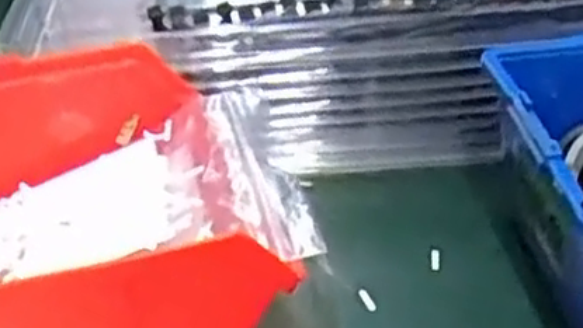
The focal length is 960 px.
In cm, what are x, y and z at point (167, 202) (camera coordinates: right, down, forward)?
(-4.0, 1.3, 31.3)

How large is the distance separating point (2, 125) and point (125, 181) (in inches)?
1.97

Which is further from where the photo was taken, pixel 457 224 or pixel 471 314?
pixel 457 224

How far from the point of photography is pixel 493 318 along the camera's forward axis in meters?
0.319

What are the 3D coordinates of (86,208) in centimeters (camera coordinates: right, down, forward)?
(-7.0, 1.5, 33.0)

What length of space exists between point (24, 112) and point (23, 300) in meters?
0.119

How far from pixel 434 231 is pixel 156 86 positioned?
4.59 inches

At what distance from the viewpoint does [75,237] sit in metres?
0.317

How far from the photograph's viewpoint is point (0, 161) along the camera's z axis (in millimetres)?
353

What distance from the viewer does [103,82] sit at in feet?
1.148

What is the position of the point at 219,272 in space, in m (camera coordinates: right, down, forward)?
(-0.019, 0.030, 0.261)

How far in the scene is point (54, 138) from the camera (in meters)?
0.356

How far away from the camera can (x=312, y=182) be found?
39.1cm

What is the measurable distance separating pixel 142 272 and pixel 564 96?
18.1 centimetres

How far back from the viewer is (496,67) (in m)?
0.338

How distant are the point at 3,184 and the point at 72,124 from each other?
34mm

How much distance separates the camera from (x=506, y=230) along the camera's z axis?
1.157 ft

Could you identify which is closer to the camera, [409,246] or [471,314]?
[471,314]

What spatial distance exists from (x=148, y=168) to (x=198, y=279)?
0.288 feet

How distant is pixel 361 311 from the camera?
0.327 meters
